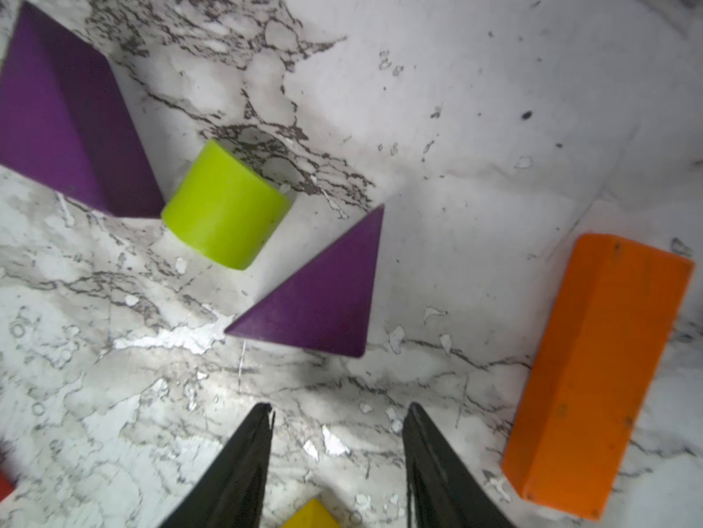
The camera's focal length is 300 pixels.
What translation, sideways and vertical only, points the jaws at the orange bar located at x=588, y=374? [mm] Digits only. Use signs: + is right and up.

(83, 11)

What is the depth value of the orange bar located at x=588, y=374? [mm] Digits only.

98

